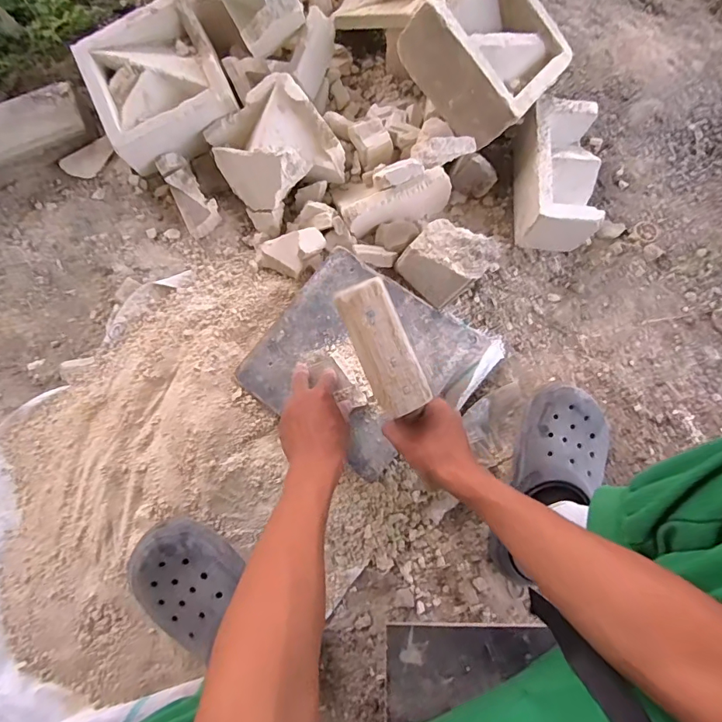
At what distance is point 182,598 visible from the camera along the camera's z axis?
51.6 cm

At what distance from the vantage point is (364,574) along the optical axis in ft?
2.06

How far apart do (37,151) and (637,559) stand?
95.3 cm

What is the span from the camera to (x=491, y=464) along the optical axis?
0.65m

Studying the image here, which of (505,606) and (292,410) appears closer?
(292,410)

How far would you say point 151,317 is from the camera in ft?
2.21

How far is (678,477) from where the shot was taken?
0.41 m

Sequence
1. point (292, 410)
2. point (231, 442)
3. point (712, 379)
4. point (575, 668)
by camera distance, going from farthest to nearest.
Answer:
1. point (712, 379)
2. point (231, 442)
3. point (292, 410)
4. point (575, 668)

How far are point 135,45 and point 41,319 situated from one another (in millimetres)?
458

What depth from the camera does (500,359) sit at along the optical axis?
68.1 cm

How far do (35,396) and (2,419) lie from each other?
5.4cm

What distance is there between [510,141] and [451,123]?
0.490 ft

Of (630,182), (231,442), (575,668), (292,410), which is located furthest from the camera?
(630,182)

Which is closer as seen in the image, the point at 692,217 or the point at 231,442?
the point at 231,442

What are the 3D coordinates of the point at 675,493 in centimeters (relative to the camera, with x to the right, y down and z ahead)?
(27.5, 11.6, 39.9)

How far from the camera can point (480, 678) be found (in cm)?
49.2

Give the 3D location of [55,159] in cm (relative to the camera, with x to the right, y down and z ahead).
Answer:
(-50.1, -33.0, 74.6)

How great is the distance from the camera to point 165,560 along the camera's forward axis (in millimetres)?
514

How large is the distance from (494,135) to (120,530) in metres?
0.75

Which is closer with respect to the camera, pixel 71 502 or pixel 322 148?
pixel 71 502

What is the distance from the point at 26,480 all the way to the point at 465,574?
2.067 ft

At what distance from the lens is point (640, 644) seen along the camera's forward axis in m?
0.31

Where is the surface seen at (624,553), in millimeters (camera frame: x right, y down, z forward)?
(202, 147, 349)
